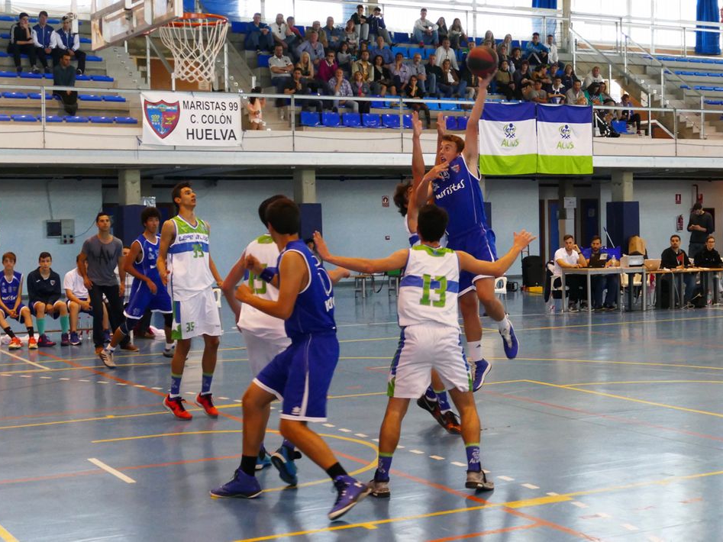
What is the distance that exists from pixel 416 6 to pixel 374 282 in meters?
8.16

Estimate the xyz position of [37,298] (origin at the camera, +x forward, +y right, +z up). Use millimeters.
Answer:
(14619, -4887, -421)

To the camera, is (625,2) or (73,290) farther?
(625,2)

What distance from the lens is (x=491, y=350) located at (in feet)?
40.7

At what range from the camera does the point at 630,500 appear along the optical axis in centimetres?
545

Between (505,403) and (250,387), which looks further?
(505,403)

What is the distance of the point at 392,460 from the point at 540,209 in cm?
2404

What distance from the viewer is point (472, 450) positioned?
5.73m

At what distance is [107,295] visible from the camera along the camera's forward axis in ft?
39.5

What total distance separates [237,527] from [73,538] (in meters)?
0.83

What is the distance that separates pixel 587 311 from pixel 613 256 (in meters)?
1.43

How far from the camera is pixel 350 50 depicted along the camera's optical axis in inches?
966

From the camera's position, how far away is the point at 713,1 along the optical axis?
3276 centimetres

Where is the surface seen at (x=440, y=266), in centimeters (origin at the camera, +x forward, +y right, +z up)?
(576, 47, 2)

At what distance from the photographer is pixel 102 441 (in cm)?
732

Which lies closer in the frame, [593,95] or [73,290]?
[73,290]

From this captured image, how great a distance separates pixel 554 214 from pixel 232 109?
1357 centimetres

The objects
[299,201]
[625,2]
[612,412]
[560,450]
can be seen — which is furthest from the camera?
[625,2]

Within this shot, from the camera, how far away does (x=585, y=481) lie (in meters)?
5.89

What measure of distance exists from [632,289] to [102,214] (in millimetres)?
10540

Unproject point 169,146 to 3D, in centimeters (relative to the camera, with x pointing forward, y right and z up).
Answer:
(1956, -387, 251)

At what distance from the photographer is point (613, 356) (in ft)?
38.4

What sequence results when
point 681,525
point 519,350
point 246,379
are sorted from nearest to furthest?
point 681,525 → point 246,379 → point 519,350
